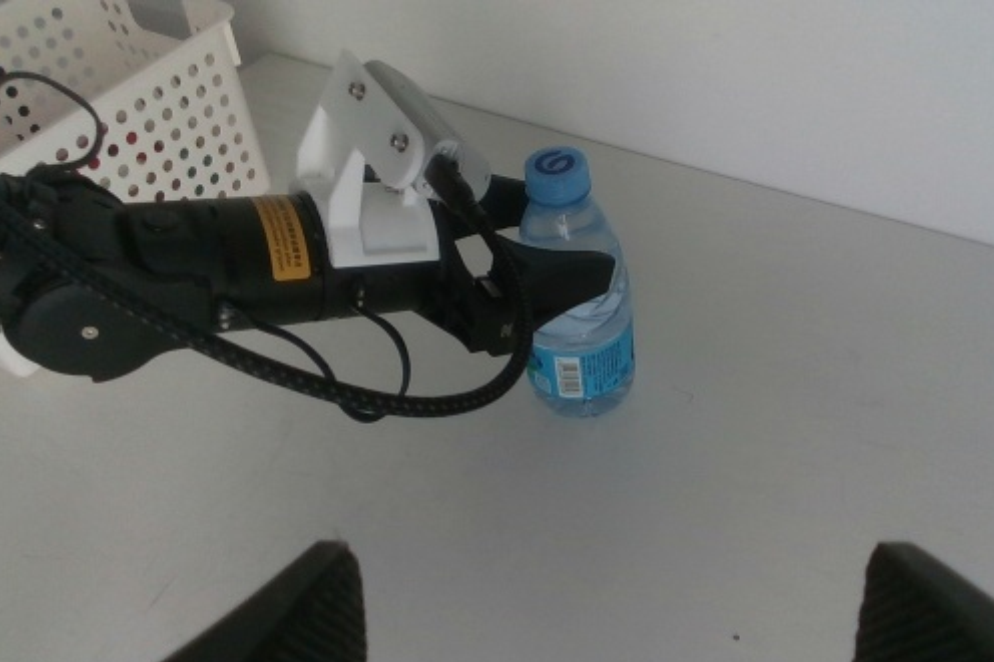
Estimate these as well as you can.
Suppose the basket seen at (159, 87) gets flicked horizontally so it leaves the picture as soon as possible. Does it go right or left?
left

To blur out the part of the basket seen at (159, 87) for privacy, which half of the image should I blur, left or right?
left

